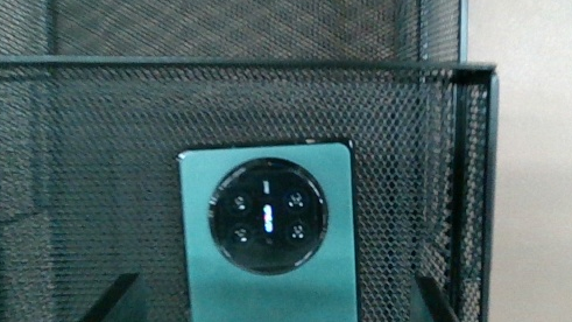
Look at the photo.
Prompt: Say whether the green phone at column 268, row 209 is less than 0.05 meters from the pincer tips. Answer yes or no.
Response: yes

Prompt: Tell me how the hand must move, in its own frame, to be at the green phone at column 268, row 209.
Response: 0.006 meters left; 0.024 meters up; 0.017 meters forward

